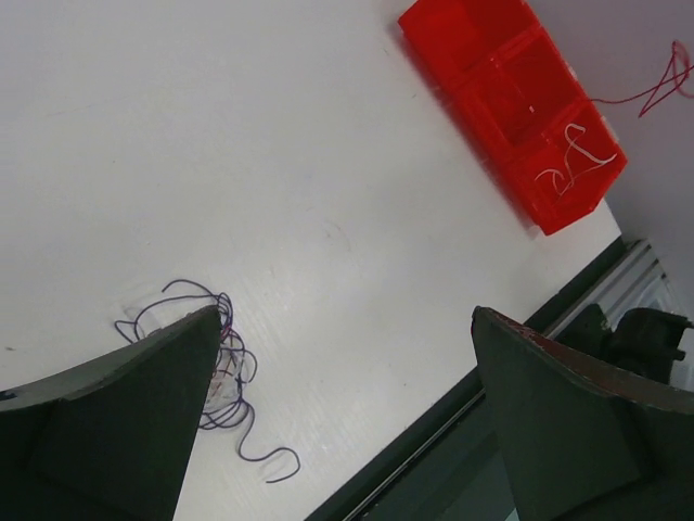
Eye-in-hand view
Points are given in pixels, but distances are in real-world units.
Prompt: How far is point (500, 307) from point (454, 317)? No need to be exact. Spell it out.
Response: Eight centimetres.

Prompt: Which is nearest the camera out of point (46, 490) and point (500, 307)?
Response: Point (46, 490).

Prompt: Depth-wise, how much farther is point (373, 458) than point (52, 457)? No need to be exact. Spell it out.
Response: Thirty-nine centimetres.

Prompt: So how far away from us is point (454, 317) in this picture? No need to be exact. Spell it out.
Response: Fifty-four centimetres.

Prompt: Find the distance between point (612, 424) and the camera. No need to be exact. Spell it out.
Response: Seven centimetres.

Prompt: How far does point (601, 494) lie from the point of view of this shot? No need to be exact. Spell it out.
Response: Seven centimetres.

